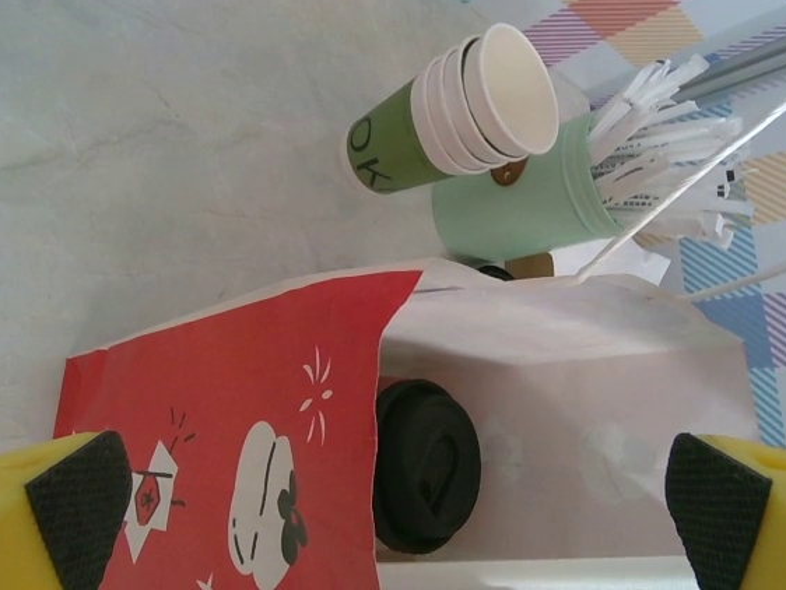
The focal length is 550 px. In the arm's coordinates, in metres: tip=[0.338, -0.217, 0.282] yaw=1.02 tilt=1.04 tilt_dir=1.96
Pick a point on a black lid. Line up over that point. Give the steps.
Black lid: pixel (427, 474)
Spot straight below the gripper: (356, 461)
Offset right in the image ≈ 0.154 m
Offset up in the image ≈ -0.016 m
Image right, in the arm's axes = (cos(yaw), sin(yaw)) = (cos(1.02), sin(1.02)) = (0.523, 0.852)
Image up, in the arm's axes = (-sin(yaw), cos(yaw)) = (-0.852, 0.523)
Move = offset right · image right + offset up · image up = 0.154 · (0.523, 0.852) + (-0.016) · (-0.852, 0.523) = (0.094, 0.123) m
Target = tip + move = (0.338, -0.217) + (0.094, 0.123) = (0.432, -0.094) m
Distance to move = √(0.094² + 0.123²) = 0.155 m
Already lined up (within 0.02 m)? 0.155 ≥ 0.02, so no
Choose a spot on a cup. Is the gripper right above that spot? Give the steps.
Cup: pixel (508, 87)
Spot straight below the gripper: (356, 461)
Offset right in the image ≈ 0.205 m
Offset up in the image ≈ 0.223 m
Image right, in the arm's axes = (cos(yaw), sin(yaw)) = (cos(1.02), sin(1.02)) = (0.523, 0.852)
Image up, in the arm's axes = (-sin(yaw), cos(yaw)) = (-0.852, 0.523)
Move = offset right · image right + offset up · image up = 0.205 · (0.523, 0.852) + 0.223 · (-0.852, 0.523) = (-0.083, 0.291) m
Target = tip + move = (0.338, -0.217) + (-0.083, 0.291) = (0.255, 0.074) m
Distance to move = √((-0.083)² + 0.291²) = 0.303 m
Lined up (within 0.02 m)? 0.303 ≥ 0.02, so no
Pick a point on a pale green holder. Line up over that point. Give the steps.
Pale green holder: pixel (551, 209)
Spot straight below the gripper: (356, 461)
Offset right in the image ≈ 0.304 m
Offset up in the image ≈ 0.174 m
Image right, in the arm's axes = (cos(yaw), sin(yaw)) = (cos(1.02), sin(1.02)) = (0.523, 0.852)
Image up, in the arm's axes = (-sin(yaw), cos(yaw)) = (-0.852, 0.523)
Move = offset right · image right + offset up · image up = 0.304 · (0.523, 0.852) + 0.174 · (-0.852, 0.523) = (0.011, 0.350) m
Target = tip + move = (0.338, -0.217) + (0.011, 0.350) = (0.349, 0.133) m
Distance to move = √(0.011² + 0.350²) = 0.350 m
Already lined up (within 0.02 m)? 0.350 ≥ 0.02, so no
